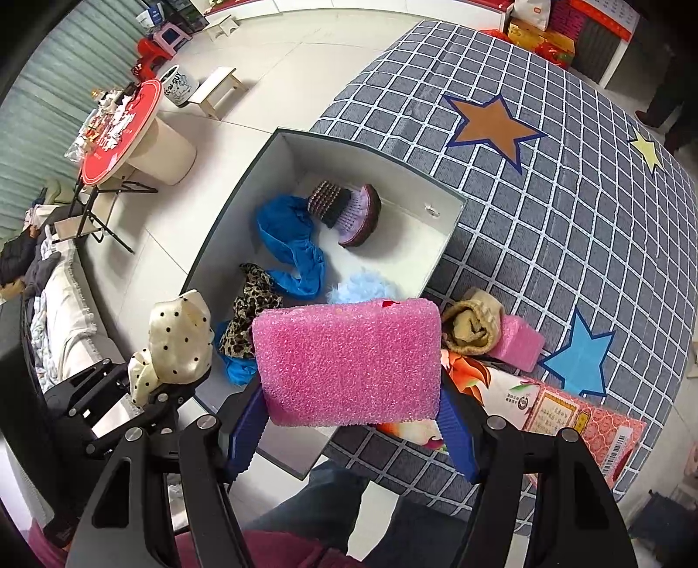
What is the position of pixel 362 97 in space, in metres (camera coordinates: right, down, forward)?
(0.016, -0.294, 0.316)

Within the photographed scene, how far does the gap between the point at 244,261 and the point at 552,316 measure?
1.231 feet

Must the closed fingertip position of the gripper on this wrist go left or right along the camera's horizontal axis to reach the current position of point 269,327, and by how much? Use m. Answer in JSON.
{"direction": "left", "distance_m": 0.031}

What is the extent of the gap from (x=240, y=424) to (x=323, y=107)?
1.266 meters

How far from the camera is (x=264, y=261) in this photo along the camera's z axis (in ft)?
1.006

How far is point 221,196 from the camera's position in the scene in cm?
103.0

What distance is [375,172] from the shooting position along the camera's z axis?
24.4cm

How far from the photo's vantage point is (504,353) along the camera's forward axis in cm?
21.6

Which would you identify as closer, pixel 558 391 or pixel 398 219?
pixel 558 391

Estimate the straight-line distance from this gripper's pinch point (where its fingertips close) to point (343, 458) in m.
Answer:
0.215

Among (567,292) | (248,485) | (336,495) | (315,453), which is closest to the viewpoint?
(315,453)

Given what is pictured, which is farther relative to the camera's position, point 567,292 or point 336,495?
point 336,495

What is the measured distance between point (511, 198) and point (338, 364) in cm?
30.5

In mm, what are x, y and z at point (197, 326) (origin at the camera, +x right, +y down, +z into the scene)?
(-86, 16, 132)

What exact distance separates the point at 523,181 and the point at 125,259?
1.804 meters

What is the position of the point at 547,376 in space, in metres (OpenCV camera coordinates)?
(0.230, 0.093, 0.244)

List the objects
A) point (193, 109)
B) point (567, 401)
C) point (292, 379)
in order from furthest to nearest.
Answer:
point (193, 109) → point (567, 401) → point (292, 379)

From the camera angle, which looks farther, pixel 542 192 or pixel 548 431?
pixel 542 192

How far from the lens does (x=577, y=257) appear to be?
248 mm

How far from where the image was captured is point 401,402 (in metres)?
0.095

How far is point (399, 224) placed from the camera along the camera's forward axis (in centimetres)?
29.5

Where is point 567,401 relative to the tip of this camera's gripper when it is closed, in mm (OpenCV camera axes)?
(169, 45, 21)

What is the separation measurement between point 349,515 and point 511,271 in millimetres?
446

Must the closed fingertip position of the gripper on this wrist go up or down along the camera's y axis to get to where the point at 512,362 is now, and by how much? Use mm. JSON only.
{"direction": "down", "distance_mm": 27}

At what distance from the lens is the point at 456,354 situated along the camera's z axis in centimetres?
22.0

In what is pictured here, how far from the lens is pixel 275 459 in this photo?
0.679 feet

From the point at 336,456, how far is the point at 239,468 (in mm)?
256
